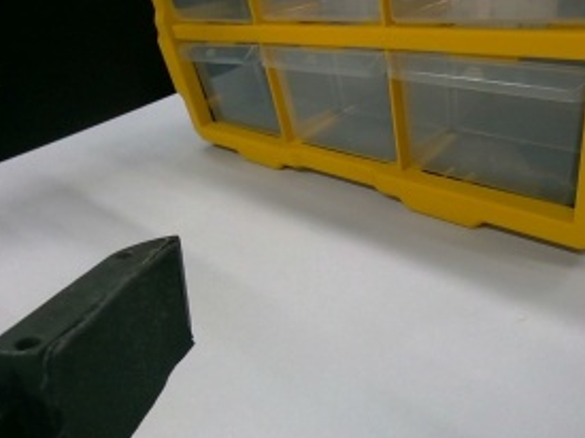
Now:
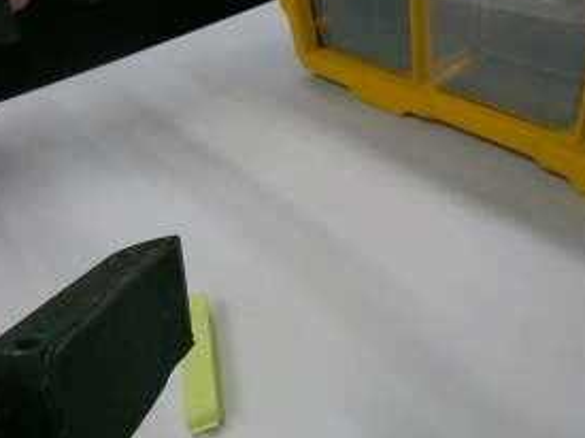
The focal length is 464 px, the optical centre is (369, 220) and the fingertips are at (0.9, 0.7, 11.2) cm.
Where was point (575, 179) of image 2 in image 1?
[405, 199]
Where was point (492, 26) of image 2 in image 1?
[348, 91]
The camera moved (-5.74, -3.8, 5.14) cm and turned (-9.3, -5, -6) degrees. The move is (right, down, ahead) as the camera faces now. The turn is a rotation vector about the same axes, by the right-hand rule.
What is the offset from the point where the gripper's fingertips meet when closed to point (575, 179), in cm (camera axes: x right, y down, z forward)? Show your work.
In image 1: (405, 199)
Lens distortion: small
Corrected for the turn = (405, 199) rotated by (9.3, 5, 6) degrees = (453, 128)
Parallax in x = 453 - 575 = -122 px
Pixels from centre = 453 - 369 = 84 px
Depth = (focal length · move right - pixels from centre · move ahead) / parallax = (464 · (-5.74) - 84 · 5.14) / (-122) = (-2663.36 - 431.76) / (-122) = -3095.12 / (-122) = 25.4 cm
Right of the camera = (x - centre x) · depth / focal length = (575 - 369) · 25.4 / 464 = 11.3 cm
Down from the camera = (y - centre y) · depth / focal length = (179 - 220) · 25.4 / 464 = -2.2 cm
From the fingertips = (right, down, depth) - fingertips = (11.3, -2.2, 25.4) - (0.9, 0.7, 11.2) = (10.4, -2.9, 14.2) cm
Between the fingers? no
